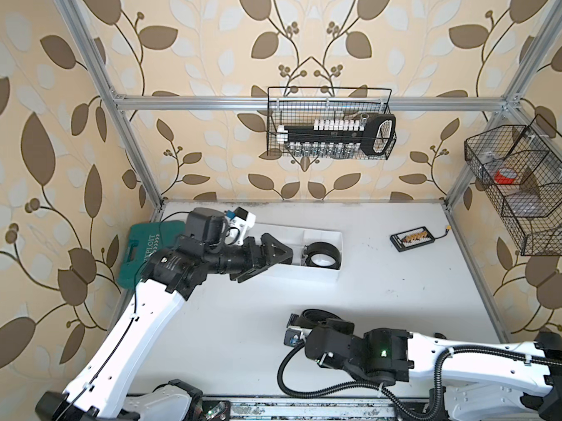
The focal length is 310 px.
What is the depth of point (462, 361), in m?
0.452
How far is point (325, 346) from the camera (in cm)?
51.1
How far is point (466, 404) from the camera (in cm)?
58.9
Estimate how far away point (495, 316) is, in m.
0.976
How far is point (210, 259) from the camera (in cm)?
55.7
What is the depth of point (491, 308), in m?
0.994
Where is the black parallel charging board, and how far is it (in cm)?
(415, 238), 109.1 cm
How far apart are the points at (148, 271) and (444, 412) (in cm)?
64.3
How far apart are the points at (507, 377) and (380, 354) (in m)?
0.170
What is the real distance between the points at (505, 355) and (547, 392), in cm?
6.4
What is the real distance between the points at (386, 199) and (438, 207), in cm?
20.3
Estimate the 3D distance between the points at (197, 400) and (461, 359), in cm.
53.5
